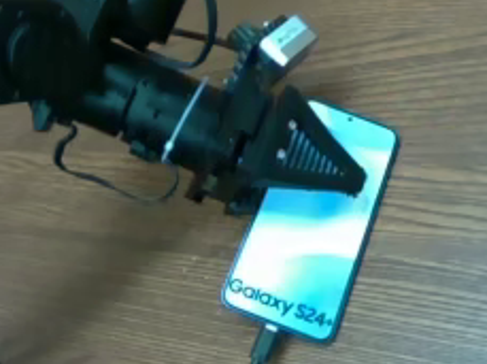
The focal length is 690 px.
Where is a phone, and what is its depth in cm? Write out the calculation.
Position in the image: (288, 284)
Edge pixels: (263, 201), (366, 240)
Apparent size = √((366 - 263)² + (240 - 201)²) = 110 px
Actual size ≈ 7.9 cm
Distance = focal length × actual size / apparent size = 690 × 7.9 / 110 = 49.6 cm
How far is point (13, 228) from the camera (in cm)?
58.9
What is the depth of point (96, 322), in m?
0.51
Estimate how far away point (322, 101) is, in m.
0.55
